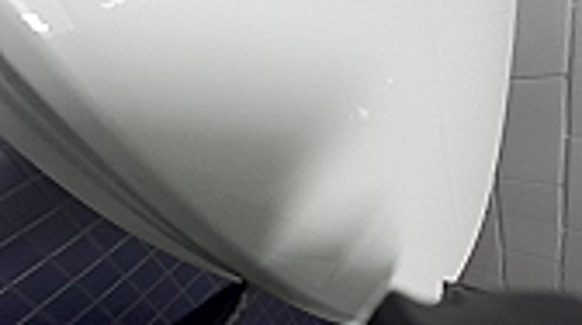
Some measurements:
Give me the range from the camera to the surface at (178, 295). 57.8 cm
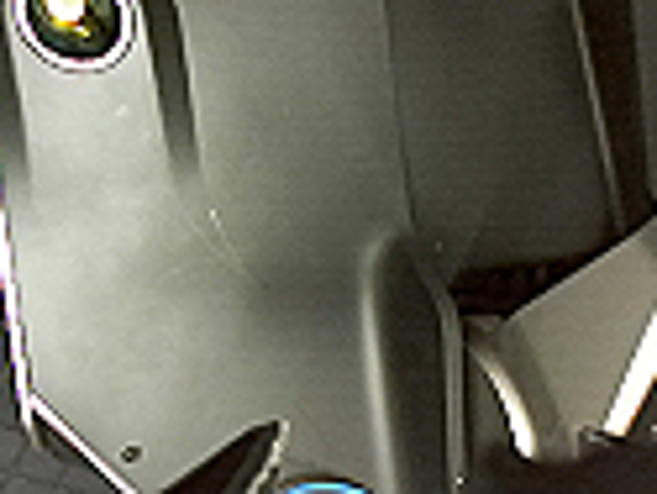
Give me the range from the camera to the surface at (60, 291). 25.0 cm
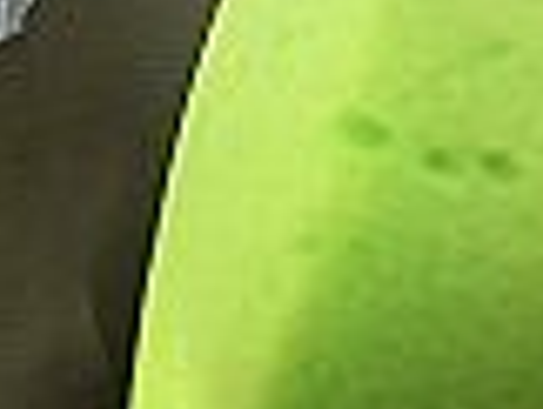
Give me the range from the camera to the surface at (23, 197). 27.8 cm
